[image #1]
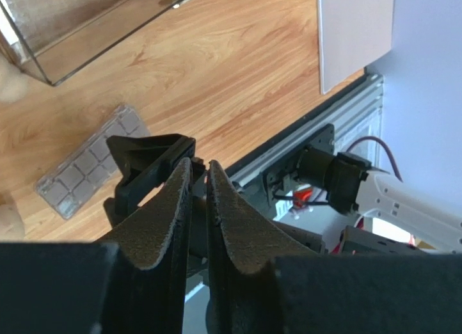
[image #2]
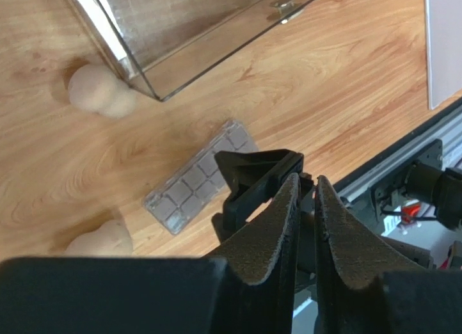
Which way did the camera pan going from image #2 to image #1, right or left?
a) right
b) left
a
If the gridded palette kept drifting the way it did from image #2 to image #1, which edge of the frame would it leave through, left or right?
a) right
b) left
b
